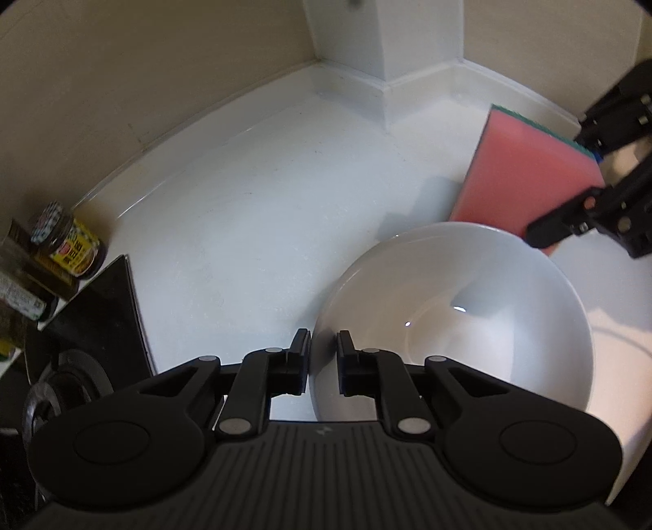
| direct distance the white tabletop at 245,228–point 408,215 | 6.3 inches. |
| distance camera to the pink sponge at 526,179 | 5.0 inches. |
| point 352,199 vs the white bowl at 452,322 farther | Point 352,199. |
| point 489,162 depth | 5.4 inches. |
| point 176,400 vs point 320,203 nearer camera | Point 176,400. |
